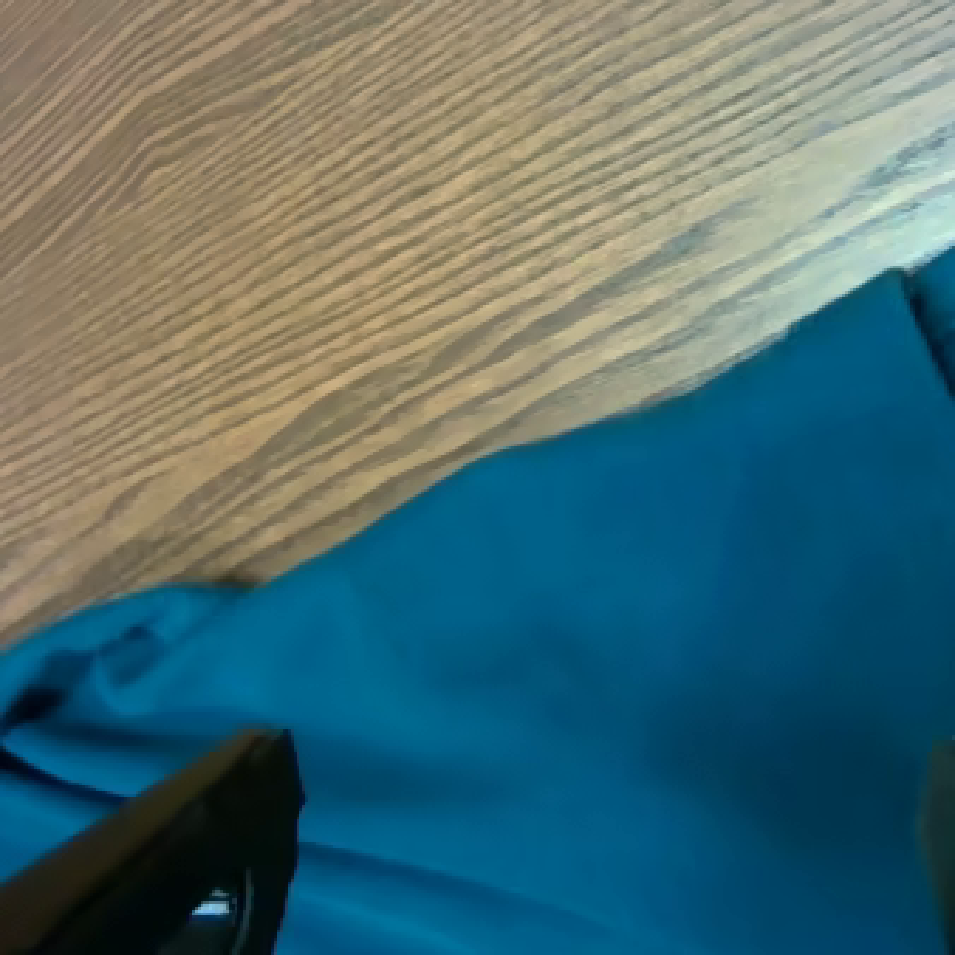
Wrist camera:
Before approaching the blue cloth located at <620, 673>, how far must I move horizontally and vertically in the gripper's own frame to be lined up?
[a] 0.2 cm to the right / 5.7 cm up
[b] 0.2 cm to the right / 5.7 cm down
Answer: [b] 0.2 cm to the right / 5.7 cm down
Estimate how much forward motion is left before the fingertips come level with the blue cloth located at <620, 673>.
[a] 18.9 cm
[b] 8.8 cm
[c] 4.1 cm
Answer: [b] 8.8 cm
